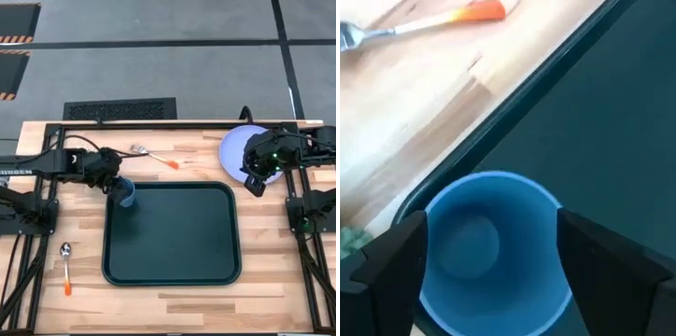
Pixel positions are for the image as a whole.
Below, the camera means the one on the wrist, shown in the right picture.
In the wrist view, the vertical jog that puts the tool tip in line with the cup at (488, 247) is 8.8 cm down.
